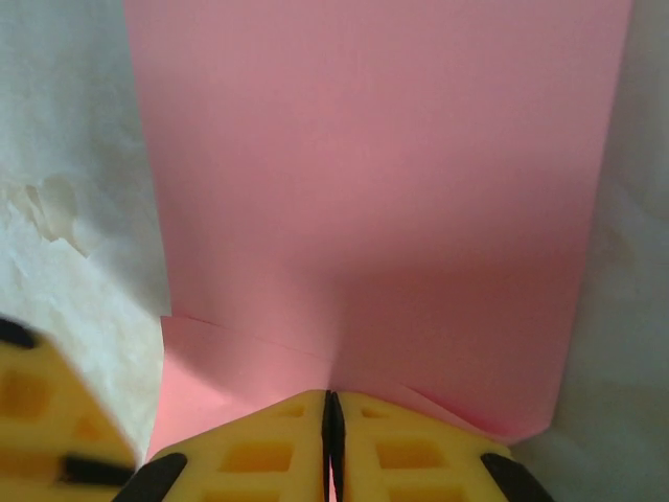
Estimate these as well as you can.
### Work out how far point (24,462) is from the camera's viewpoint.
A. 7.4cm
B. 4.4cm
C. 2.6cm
A.

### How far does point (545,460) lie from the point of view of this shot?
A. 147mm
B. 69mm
B.

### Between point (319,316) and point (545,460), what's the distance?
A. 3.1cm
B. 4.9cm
B.

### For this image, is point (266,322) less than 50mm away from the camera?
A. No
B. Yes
A.

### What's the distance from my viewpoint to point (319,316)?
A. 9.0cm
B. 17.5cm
A.

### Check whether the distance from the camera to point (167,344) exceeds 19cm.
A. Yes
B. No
B.

